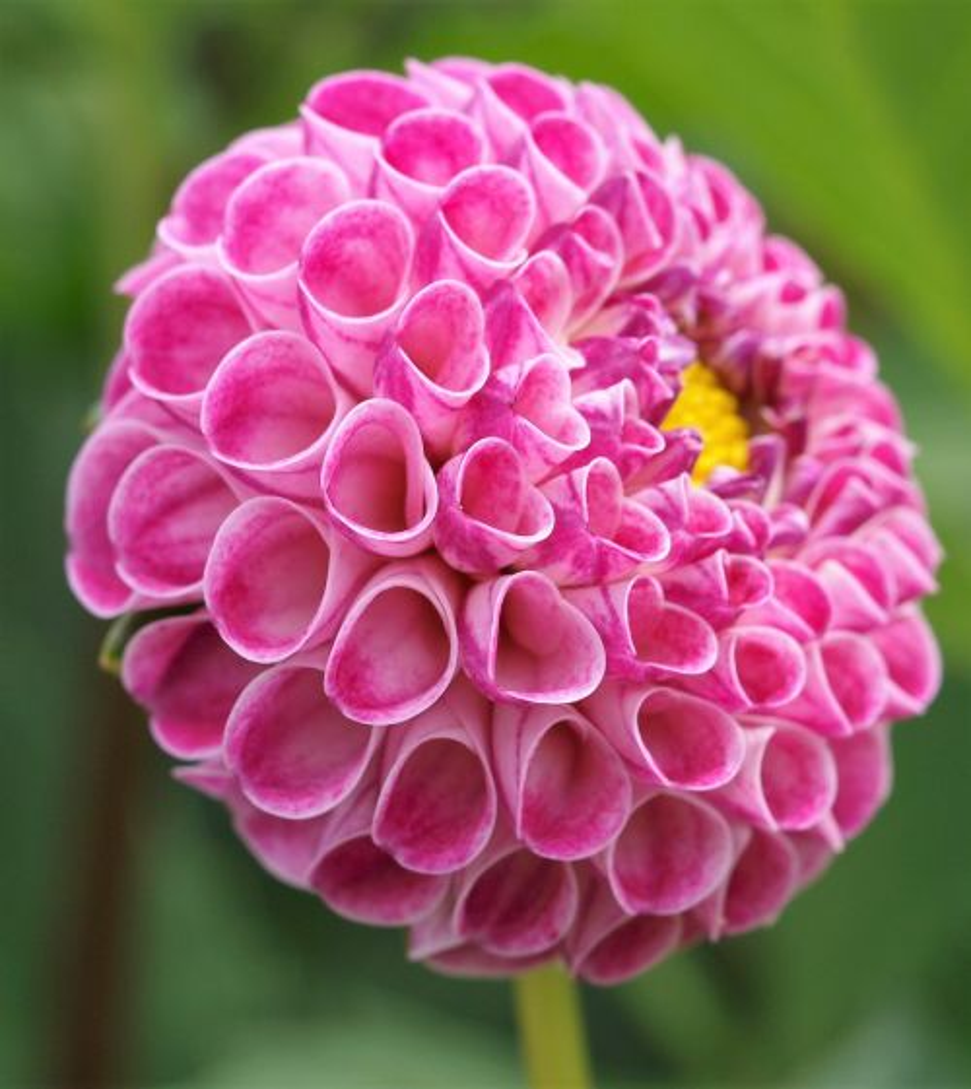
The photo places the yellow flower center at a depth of 22.4 centimetres.
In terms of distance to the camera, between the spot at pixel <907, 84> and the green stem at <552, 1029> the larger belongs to the spot at pixel <907, 84>.
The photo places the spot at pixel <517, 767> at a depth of 20.4 centimetres.
